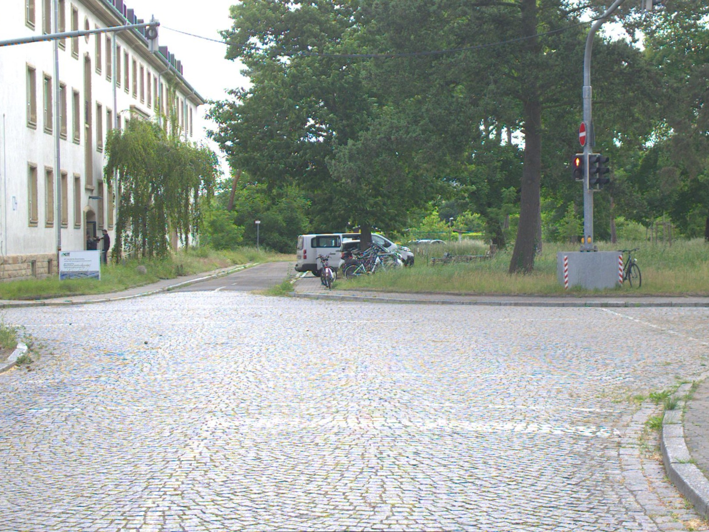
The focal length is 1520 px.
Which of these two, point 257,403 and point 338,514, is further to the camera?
point 257,403

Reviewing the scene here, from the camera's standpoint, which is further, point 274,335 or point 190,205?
point 190,205

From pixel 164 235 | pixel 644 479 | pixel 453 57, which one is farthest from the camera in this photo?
pixel 164 235

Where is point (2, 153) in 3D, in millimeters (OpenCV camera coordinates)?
(-11273, -3582, 48609)

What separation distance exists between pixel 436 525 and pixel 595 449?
345 cm

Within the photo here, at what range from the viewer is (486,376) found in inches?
665

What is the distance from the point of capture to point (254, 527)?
8.13 metres

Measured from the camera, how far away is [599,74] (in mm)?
37446

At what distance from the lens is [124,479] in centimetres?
975

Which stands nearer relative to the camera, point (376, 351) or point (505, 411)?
point (505, 411)

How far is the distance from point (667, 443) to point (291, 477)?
3.65m

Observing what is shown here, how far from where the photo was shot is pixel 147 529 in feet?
26.4

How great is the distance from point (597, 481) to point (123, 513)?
3.17m

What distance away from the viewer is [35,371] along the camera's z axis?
61.2 ft

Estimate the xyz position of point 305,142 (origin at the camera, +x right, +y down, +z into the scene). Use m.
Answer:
(-1.85, -4.62, 57.05)

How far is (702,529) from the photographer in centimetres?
835

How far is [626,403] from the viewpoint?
47.9ft

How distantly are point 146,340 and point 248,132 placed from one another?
3436cm

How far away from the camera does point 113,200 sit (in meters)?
67.9

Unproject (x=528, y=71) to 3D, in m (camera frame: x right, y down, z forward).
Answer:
(4.80, -5.31, 41.76)

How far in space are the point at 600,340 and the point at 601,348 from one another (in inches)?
76.1

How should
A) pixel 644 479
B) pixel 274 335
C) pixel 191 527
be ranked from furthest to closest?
pixel 274 335 → pixel 644 479 → pixel 191 527

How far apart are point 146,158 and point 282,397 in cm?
5310
